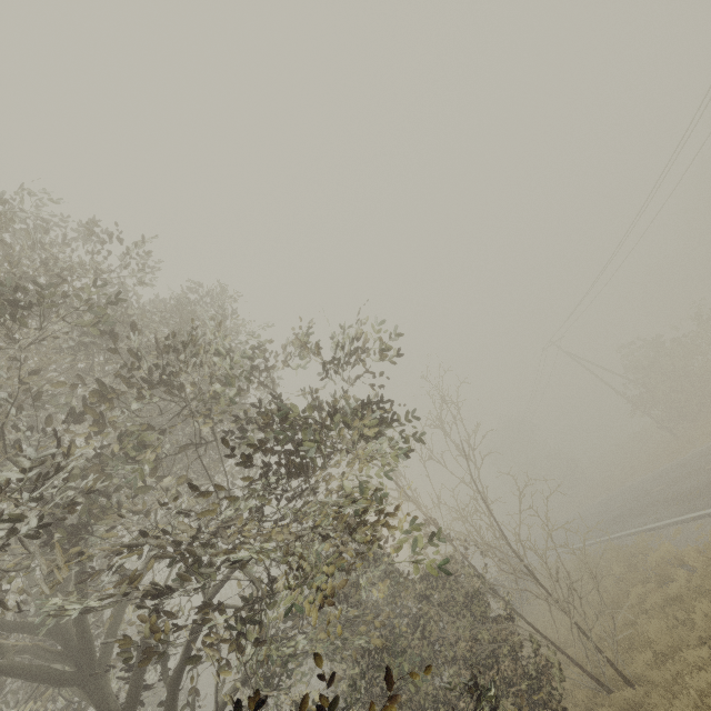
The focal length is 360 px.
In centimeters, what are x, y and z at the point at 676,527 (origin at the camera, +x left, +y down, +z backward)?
(-1318, 706, -1462)

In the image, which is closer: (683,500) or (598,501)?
(683,500)

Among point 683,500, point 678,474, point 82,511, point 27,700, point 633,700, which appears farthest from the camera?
point 678,474

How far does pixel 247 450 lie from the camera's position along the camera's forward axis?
9.46 meters

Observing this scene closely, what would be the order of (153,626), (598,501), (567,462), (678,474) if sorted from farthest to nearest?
(567,462) > (598,501) > (678,474) > (153,626)

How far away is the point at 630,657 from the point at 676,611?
1778mm

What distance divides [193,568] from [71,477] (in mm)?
1910

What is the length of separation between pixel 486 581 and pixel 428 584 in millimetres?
1700

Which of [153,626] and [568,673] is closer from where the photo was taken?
[153,626]

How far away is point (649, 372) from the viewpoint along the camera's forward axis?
29000 millimetres

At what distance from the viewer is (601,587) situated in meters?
15.1

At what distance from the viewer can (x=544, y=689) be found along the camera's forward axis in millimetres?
8305

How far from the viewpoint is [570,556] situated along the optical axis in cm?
2480

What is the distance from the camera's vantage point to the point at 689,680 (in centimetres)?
683

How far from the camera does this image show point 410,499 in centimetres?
1091

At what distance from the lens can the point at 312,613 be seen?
380 cm

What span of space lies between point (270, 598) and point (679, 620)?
1119cm

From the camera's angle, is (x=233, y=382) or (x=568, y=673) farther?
(x=568, y=673)

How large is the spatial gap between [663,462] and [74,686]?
33297mm

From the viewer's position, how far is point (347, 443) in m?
4.52

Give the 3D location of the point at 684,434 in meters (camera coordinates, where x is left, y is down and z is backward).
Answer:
(-22.82, 5.50, -24.62)

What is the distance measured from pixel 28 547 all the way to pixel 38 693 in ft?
20.3
